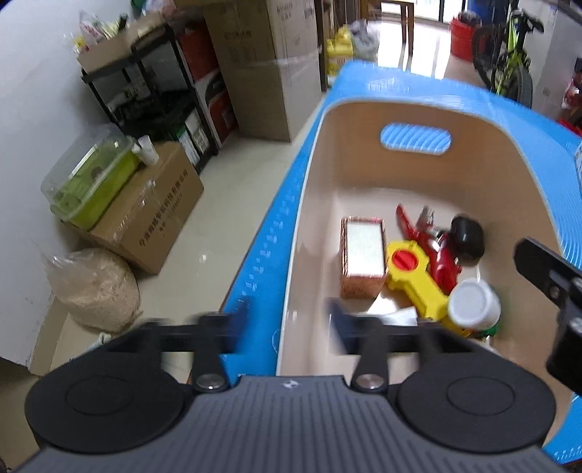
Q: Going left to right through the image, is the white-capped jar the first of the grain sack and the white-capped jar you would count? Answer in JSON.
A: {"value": "no"}
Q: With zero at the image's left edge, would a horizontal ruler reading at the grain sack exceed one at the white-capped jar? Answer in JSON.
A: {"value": "no"}
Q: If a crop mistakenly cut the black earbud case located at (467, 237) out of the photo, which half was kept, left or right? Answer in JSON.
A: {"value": "left"}
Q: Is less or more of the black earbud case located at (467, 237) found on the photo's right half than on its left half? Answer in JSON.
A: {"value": "more"}
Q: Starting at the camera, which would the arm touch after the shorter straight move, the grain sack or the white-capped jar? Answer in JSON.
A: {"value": "the white-capped jar"}
